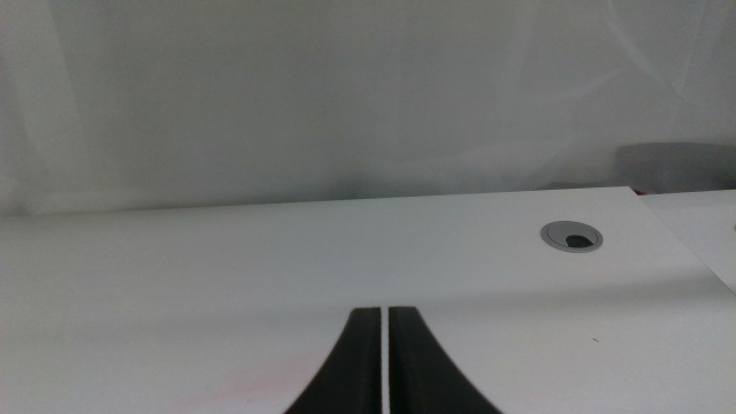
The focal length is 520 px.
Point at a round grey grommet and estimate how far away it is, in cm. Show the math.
Pixel: (570, 236)
Opposite edges: (542, 236), (602, 236)
Size in the image = 602 − 542 = 60 px
True size ≈ 5.7 cm
Depth = focal length × true size / size in the image = 520 × 5.7 / 60 = 49.4 cm
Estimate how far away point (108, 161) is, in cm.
57.2
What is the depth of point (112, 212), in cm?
60.0
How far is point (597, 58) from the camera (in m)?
0.58
